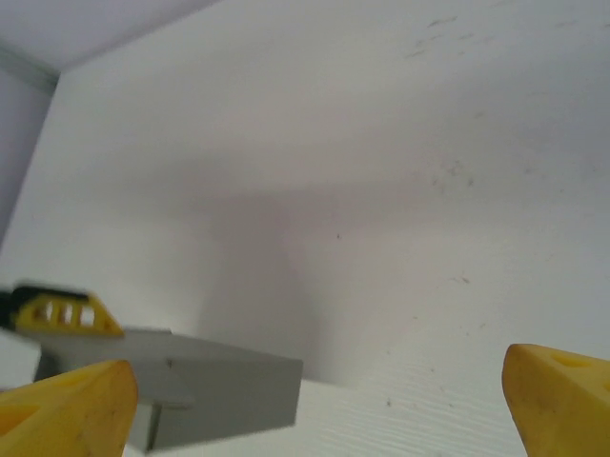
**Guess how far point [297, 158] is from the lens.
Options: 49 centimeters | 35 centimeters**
35 centimeters

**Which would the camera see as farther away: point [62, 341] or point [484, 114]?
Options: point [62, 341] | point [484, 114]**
point [484, 114]

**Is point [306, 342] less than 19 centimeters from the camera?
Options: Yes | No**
No

